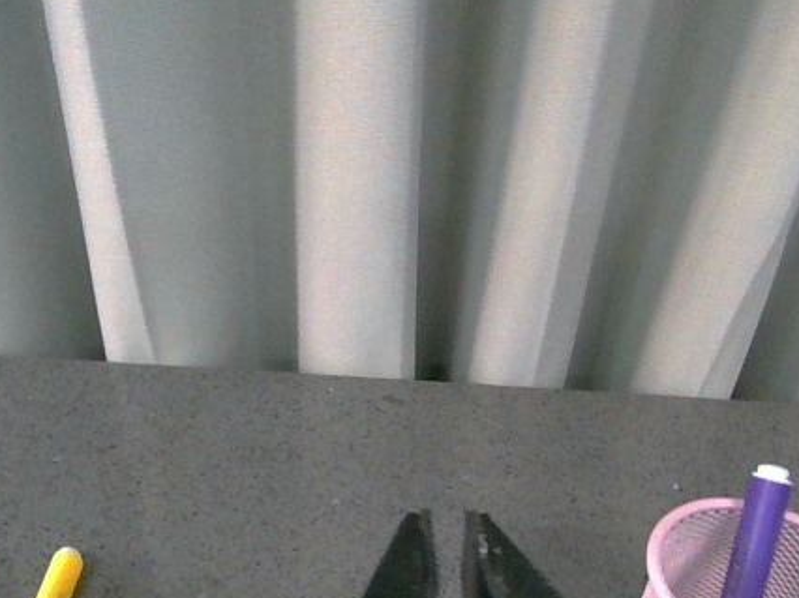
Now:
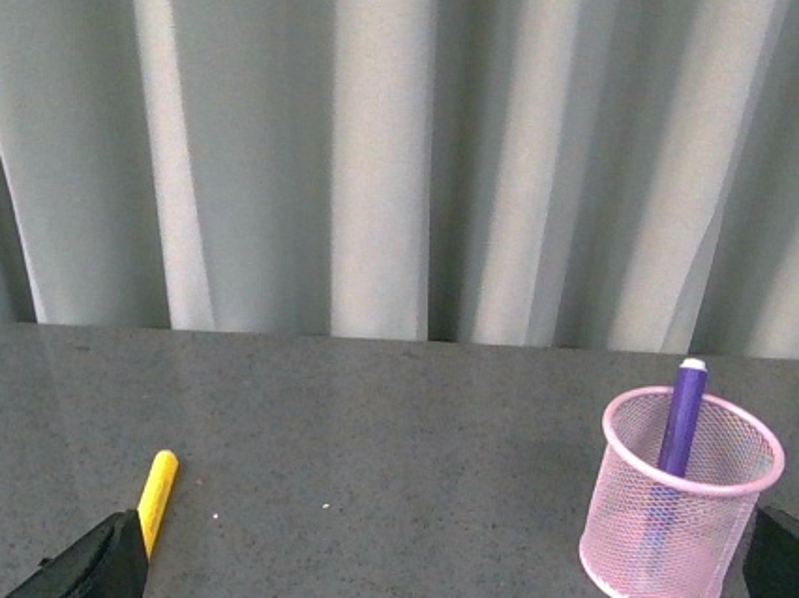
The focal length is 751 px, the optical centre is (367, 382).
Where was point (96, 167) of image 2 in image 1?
[1, 165]
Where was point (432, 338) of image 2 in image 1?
[420, 375]
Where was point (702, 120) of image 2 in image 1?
[768, 118]
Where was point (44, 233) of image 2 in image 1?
out of view
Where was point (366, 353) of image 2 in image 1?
[339, 396]
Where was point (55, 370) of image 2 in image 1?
out of view
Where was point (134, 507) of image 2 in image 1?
out of view
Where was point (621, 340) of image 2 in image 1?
[650, 380]
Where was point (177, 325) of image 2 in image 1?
[110, 355]
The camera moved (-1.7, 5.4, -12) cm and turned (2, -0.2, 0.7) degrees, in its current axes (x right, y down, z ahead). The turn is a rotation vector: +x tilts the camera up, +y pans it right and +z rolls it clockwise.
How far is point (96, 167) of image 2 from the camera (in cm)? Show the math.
Same point in image 1: (1, 165)
Lens distortion: small
With the camera's turn undone = (1, 165) rotated by (-2, 0.2, -0.7) degrees = (5, 198)
Parallax in x = 5 - 96 = -91 px
Pixels from centre = 5 - 367 = -362 px
Depth = (focal length * move right - pixels from centre * move ahead) / parallax = (751 * (-1.7) - (-362) * (-12)) / (-91) = (-1276.7 - 4344) / (-91) = -5620.7 / (-91) = 61.8 cm
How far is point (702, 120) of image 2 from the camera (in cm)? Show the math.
Same point in image 1: (768, 118)
Lens distortion: small
With the camera's turn undone = (768, 118) rotated by (-2, 0.2, -0.7) degrees = (764, 142)
Parallax in x = 764 - 702 = 62 px
Pixels from centre = 764 - 367 = 397 px
Depth = (focal length * move right - pixels from centre * move ahead) / parallax = (751 * (-1.7) - 397 * (-12)) / 62 = (-1276.7 - (-4764)) / 62 = 3487.3 / 62 = 56.2 cm
